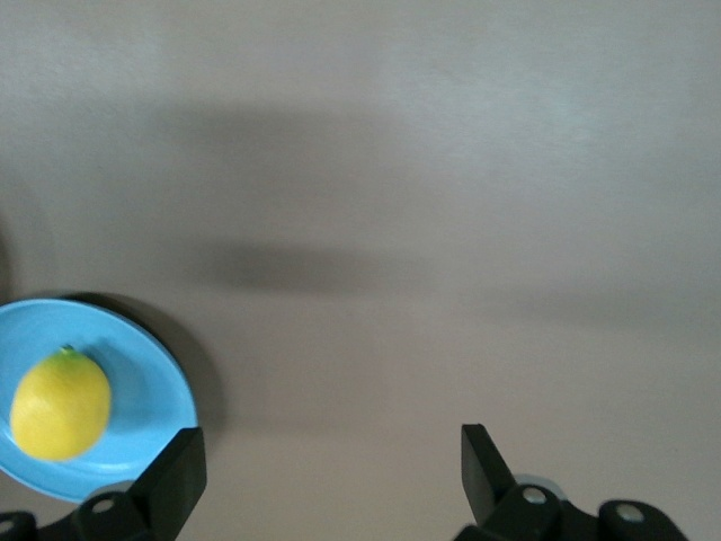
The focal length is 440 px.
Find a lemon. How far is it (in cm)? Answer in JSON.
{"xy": [61, 404], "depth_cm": 31.7}
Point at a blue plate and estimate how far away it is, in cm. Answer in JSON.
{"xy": [153, 379], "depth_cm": 36.4}
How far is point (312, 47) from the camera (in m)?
0.29
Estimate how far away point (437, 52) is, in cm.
28.8
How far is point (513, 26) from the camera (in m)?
0.28
